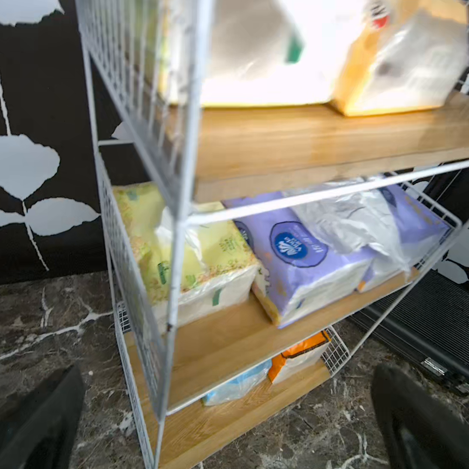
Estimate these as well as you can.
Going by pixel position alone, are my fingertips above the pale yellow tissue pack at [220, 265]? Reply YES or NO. NO.
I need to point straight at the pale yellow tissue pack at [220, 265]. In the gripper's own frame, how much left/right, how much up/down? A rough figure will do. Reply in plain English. The alignment correction needed for the pale yellow tissue pack at [220, 265] in the end effector's frame is 0.01 metres left and 0.04 metres down.
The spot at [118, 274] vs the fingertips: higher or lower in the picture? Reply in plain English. The spot at [118, 274] is higher in the picture.
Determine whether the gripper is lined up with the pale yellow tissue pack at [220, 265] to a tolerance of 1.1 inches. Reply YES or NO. NO
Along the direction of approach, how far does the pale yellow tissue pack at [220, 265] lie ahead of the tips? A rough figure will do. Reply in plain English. The forward distance from the fingertips along the gripper's axis to the pale yellow tissue pack at [220, 265] is 0.12 metres.
